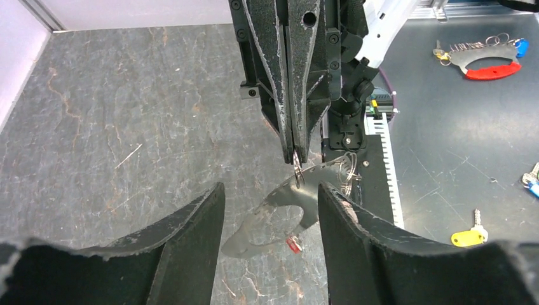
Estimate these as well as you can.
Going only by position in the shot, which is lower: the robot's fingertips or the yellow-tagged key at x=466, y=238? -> the yellow-tagged key at x=466, y=238
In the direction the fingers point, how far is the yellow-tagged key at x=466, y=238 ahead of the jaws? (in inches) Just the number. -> 3.6
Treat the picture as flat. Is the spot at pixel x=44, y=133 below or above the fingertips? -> above
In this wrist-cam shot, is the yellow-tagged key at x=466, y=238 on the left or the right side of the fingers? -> right
